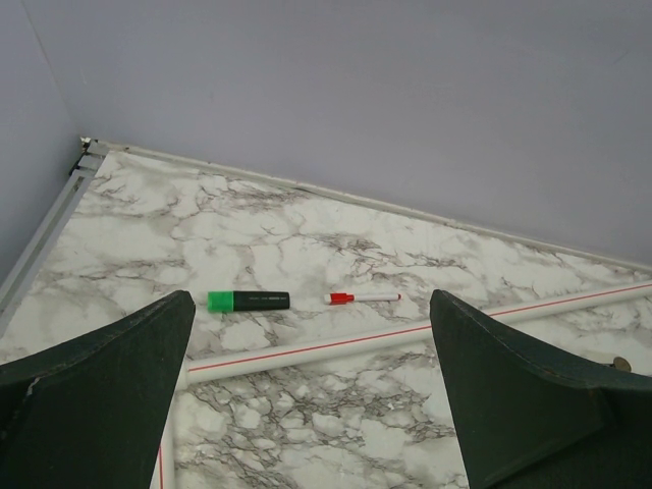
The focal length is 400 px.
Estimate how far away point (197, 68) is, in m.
0.50
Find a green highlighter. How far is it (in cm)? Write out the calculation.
Location: (249, 301)
Opposite edges: (208, 301), (289, 301)
Apparent size = 289 - 208 = 81 px
Real size ≈ 10.3 cm
Depth = focal length · real size / apparent size = 400 · 10.3 / 81 = 50.9 cm
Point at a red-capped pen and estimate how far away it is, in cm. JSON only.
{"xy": [363, 297], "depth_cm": 55.8}
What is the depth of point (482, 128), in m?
0.52
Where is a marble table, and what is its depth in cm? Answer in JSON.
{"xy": [306, 438], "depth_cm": 45.2}
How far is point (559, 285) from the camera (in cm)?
65.2
